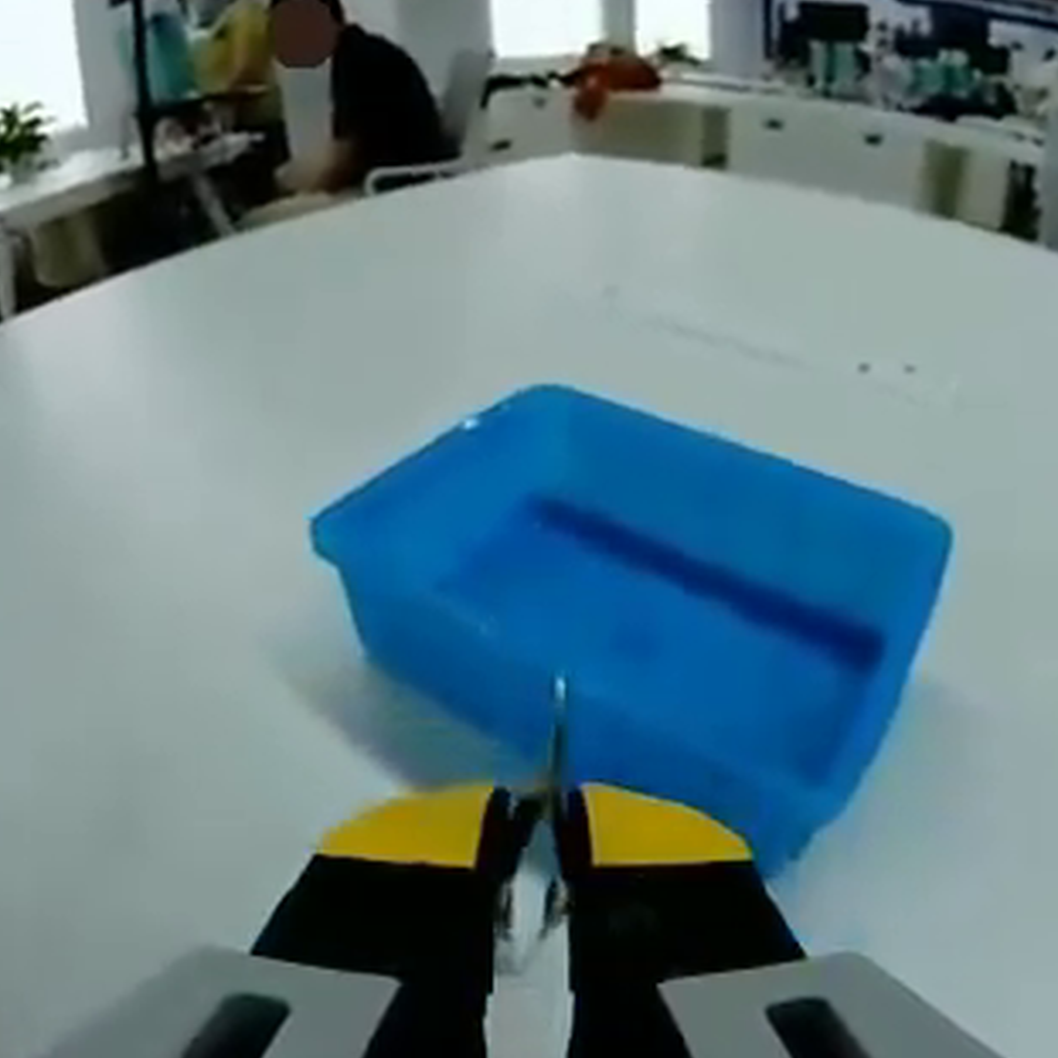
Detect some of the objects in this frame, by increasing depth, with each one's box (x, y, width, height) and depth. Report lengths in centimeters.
- blue plastic bin: [313, 384, 640, 487]; 23.4 cm
- office chair: [364, 48, 129, 149]; 188.9 cm
- computer monitor: [929, 3, 61, 55]; 405.7 cm
- computer monitor: [796, 0, 75, 44]; 449.3 cm

